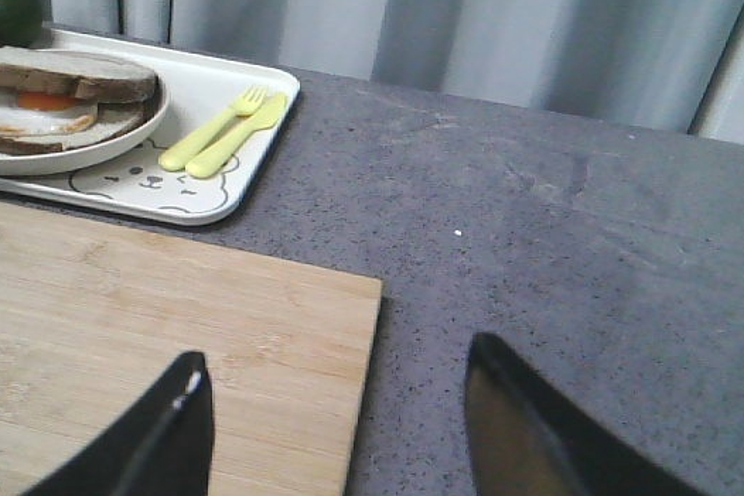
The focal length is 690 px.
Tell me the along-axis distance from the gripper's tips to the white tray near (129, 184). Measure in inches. about 14.9 in
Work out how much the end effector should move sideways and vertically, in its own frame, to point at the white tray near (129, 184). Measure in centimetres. 15.2 cm to the left, then 9.3 cm down
